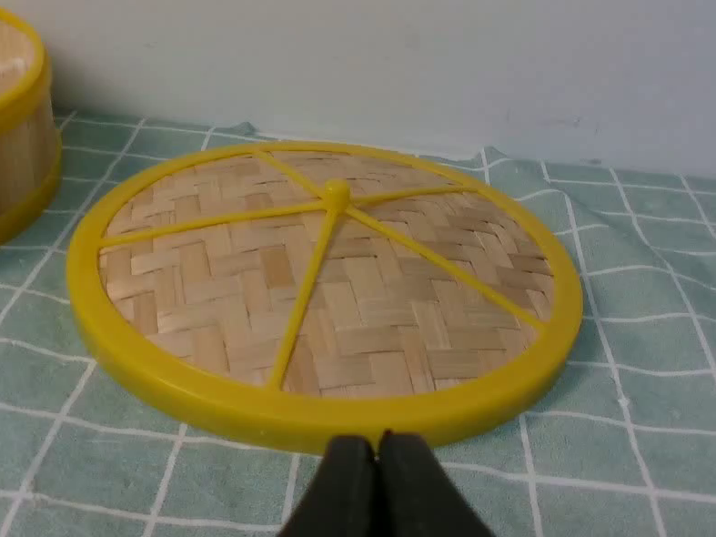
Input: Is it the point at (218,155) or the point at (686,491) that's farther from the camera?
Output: The point at (218,155).
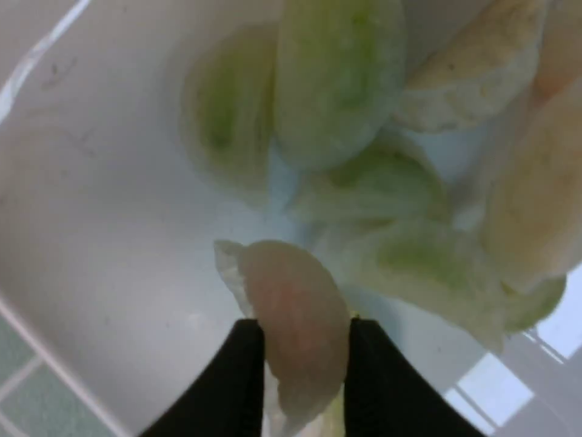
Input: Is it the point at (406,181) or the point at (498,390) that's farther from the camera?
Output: The point at (498,390).
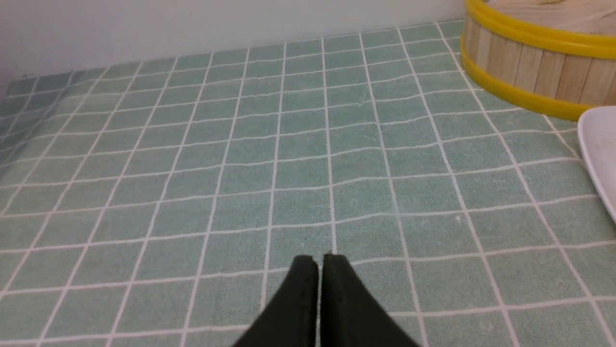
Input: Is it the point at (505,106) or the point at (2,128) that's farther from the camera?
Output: The point at (2,128).
